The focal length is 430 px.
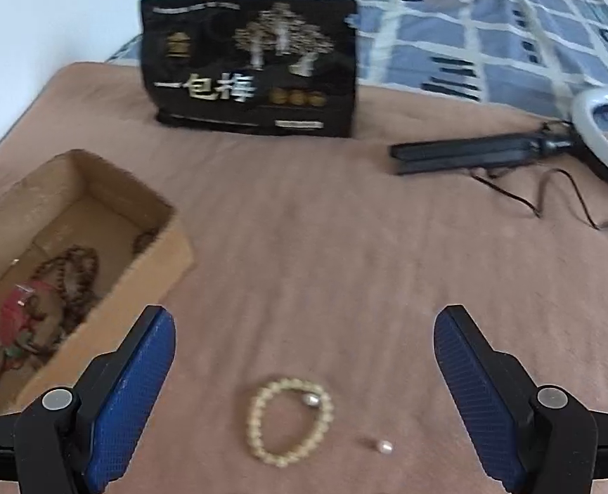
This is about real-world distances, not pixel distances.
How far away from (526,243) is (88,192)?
42.7 centimetres

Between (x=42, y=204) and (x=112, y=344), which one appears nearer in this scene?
(x=112, y=344)

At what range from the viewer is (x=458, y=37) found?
63.2 centimetres

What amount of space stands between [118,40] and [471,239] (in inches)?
26.44

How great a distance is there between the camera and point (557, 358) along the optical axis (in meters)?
0.284

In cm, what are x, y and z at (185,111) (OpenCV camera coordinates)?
(-13.3, -14.9, 45.2)

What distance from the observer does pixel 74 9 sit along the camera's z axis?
0.538 m

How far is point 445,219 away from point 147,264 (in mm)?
256

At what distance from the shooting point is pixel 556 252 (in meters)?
0.345

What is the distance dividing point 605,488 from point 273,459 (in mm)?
236

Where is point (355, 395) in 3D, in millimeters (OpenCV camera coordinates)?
(35, 103, 284)

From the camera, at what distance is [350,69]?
0.391m

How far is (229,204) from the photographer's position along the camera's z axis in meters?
0.398

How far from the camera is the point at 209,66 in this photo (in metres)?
0.412

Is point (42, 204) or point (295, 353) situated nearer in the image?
point (295, 353)

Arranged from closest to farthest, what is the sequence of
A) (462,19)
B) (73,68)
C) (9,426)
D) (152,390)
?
(9,426) < (152,390) < (73,68) < (462,19)

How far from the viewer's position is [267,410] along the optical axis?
0.918 feet

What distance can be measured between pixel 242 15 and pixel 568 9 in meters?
0.845

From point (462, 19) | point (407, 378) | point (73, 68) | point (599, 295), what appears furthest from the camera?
point (462, 19)

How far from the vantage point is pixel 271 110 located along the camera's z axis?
43.0cm

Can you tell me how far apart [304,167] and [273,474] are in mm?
285

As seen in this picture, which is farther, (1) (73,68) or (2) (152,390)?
(1) (73,68)

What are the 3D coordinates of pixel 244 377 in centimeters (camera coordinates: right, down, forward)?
(-4.1, 9.3, 29.5)
